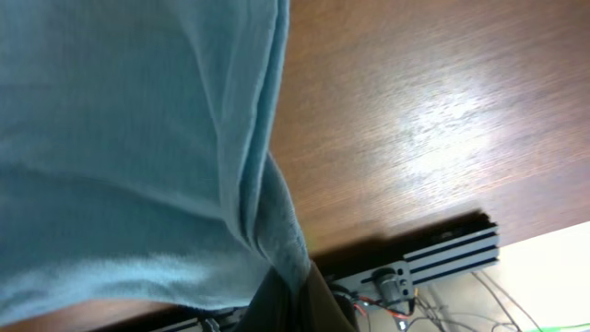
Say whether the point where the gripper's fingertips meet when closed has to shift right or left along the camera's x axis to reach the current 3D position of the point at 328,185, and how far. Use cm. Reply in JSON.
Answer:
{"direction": "right", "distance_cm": 3.6}

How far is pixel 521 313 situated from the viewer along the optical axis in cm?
41.3

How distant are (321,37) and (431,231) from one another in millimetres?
238

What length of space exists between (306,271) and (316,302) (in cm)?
1.7

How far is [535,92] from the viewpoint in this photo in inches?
10.24

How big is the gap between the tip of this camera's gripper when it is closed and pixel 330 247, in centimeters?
24.6

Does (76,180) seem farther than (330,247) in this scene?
No

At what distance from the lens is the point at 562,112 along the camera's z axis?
0.271 metres

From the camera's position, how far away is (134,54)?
0.218 metres

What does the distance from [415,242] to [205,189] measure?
235mm

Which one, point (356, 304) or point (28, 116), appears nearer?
point (28, 116)

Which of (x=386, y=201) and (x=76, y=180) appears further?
(x=386, y=201)

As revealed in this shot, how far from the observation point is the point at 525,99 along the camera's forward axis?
0.262 m

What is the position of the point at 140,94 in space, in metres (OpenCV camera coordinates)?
(-0.115, -0.054, 0.225)

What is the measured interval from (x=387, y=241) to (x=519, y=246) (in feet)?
0.541

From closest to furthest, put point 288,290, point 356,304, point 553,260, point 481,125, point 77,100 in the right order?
point 288,290
point 77,100
point 481,125
point 356,304
point 553,260

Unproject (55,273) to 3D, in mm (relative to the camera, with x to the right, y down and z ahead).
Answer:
(-200, 91, 250)

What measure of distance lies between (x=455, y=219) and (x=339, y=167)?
150 millimetres

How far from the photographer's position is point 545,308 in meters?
0.413

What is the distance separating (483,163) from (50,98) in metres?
0.382

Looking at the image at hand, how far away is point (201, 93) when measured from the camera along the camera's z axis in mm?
222

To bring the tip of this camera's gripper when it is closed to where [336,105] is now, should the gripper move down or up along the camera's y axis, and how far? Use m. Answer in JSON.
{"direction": "up", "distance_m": 0.086}

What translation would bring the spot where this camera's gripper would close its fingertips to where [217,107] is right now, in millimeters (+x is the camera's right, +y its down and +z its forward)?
(-54, -77, 121)

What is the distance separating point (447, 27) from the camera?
23.0 cm

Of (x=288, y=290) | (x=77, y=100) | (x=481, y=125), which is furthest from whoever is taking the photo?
(x=481, y=125)

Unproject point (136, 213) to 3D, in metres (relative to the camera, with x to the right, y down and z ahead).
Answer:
(-0.126, 0.039, 0.241)

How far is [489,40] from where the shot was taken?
0.774 feet
